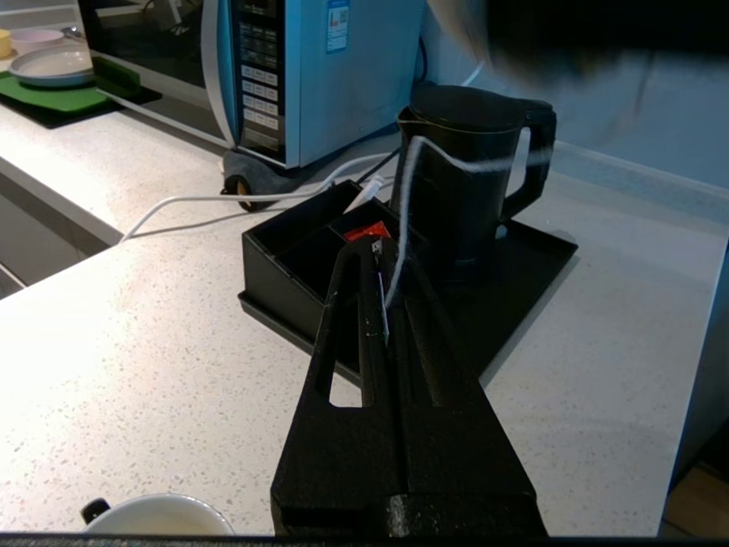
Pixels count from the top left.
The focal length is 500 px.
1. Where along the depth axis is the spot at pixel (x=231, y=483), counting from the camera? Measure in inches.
14.2in.
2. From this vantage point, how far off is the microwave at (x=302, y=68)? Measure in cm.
63.1cm.
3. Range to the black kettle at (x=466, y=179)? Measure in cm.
49.9cm.
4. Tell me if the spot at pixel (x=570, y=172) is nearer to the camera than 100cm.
Yes.
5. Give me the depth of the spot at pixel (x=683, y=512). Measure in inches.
49.7in.
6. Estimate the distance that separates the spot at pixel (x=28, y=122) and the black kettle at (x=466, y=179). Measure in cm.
78.9cm.
